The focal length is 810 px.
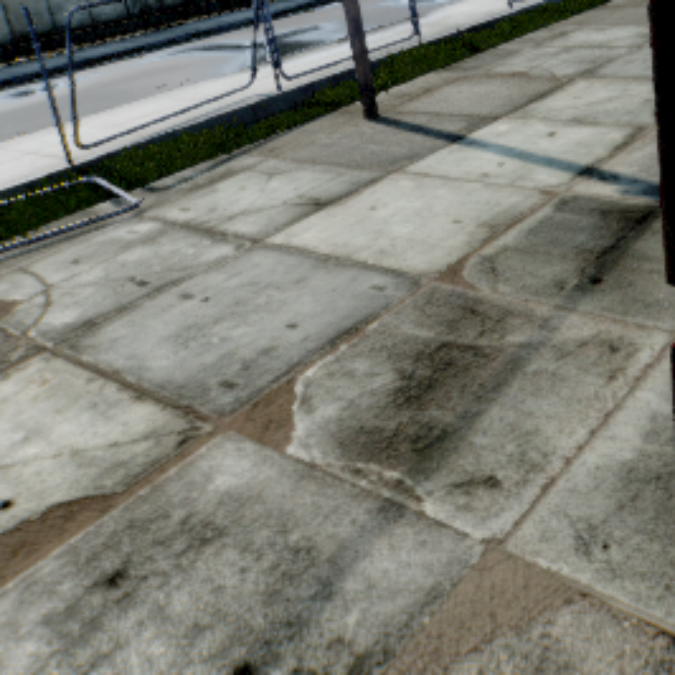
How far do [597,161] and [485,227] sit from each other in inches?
69.7

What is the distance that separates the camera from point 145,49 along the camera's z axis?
23.0m

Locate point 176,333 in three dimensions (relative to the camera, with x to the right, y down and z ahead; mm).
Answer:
(-1123, -76, 6227)

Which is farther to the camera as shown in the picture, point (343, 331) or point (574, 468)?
point (343, 331)

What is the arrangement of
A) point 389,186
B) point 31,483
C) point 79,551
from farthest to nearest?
point 389,186 → point 31,483 → point 79,551

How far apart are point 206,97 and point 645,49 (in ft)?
24.7

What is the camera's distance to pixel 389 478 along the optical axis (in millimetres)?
4271

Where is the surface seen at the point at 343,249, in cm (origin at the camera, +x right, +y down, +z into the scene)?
(8, -77, 697)

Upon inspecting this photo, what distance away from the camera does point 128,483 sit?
4.76m

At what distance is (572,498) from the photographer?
12.6ft

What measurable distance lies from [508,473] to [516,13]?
52.4 ft

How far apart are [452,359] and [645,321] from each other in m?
1.25

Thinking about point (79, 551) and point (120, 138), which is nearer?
point (79, 551)

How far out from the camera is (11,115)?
17.1 metres

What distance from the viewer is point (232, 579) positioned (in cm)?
394

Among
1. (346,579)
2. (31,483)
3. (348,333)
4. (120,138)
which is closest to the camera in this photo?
(346,579)

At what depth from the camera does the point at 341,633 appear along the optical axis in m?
3.53

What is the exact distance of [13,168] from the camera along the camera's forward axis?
11.9 meters

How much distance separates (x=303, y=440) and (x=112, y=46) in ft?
71.6

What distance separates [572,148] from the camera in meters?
8.14

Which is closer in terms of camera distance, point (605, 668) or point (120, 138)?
point (605, 668)

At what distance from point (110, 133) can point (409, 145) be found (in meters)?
5.69

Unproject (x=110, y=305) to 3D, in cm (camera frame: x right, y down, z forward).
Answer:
(-177, -31, 693)
